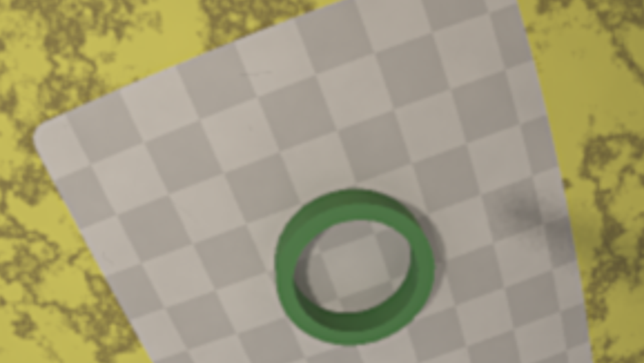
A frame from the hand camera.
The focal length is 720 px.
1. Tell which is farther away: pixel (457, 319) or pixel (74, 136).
Pixel (457, 319) sits farther back.
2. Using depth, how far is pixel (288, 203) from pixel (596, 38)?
Estimated: 0.213 m.
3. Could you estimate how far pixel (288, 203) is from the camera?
Maybe 0.432 m.
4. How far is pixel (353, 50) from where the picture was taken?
0.403 m.
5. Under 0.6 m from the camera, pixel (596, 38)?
yep
